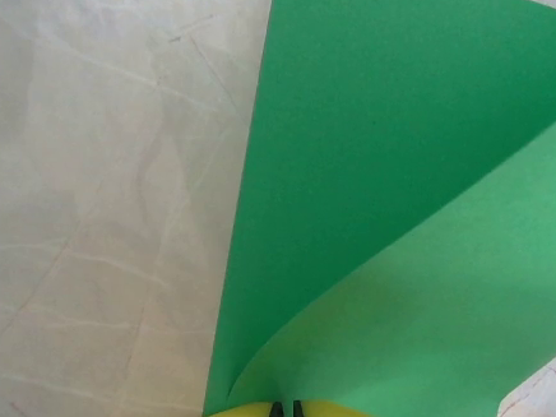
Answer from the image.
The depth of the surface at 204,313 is eight centimetres.
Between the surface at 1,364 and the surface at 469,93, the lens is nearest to the surface at 1,364.
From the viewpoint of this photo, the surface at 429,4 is nine centimetres away.
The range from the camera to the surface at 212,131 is seven centimetres.
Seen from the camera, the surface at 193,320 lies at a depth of eight centimetres.
